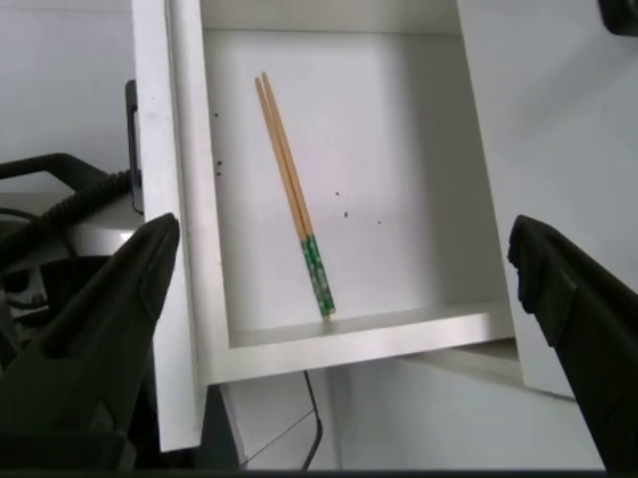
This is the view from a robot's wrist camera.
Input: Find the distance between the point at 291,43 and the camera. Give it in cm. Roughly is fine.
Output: About 42 cm
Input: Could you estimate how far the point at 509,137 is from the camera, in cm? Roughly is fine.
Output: About 22 cm
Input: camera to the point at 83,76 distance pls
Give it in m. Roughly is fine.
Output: About 0.73 m
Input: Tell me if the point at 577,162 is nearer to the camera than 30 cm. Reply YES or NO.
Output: YES
